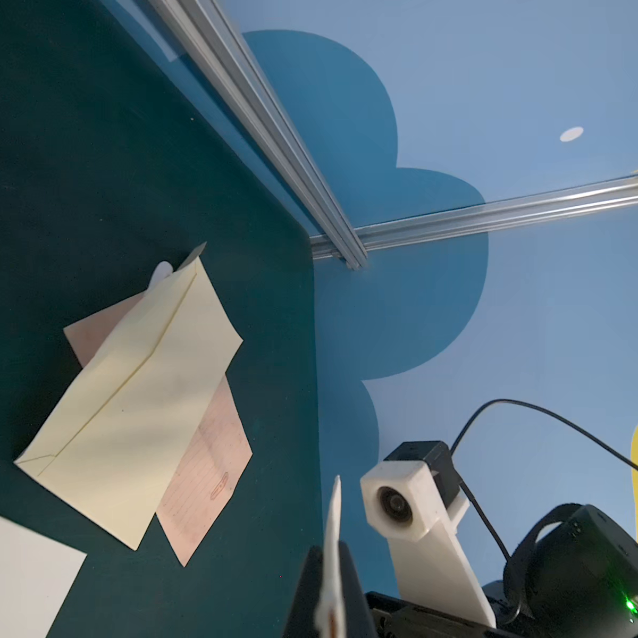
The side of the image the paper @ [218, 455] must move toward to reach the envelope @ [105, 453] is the left.
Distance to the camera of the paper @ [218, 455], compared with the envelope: farther.
